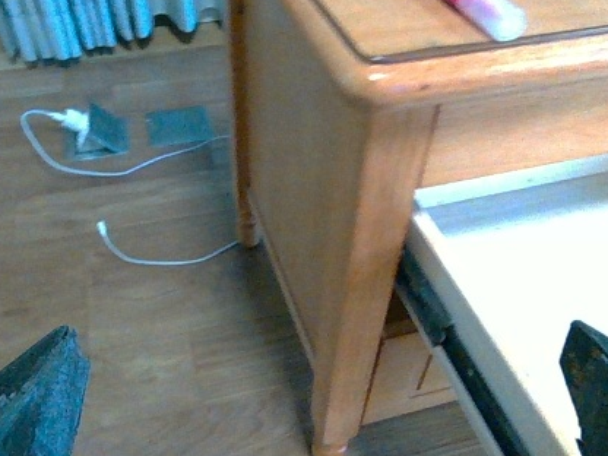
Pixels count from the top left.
Between pixel (101,15) and pixel (18,91), what's the distance?
A. 9.2 in
B. 2.2 in
C. 4.5 in

A. 9.2 in

Guess how far pixel (104,323) is from the lens.
A. 30.4 in
B. 16.5 in
C. 102.9 in
D. 55.9 in

A. 30.4 in

From this vantage point, how far off is pixel (18,91)?
A. 79.4 in
B. 45.2 in

B. 45.2 in

Estimate depth: pixel (117,256).
A. 9.9 in
B. 14.9 in
C. 22.4 in
D. 33.7 in

D. 33.7 in

Of the two, pixel (75,247) and pixel (427,174), which is closest to the camera?
A. pixel (75,247)
B. pixel (427,174)

B. pixel (427,174)

How far away from the viewer does pixel (472,231) sit?
A. 18.7 in
B. 76.9 in
C. 37.9 in
D. 9.2 in

A. 18.7 in

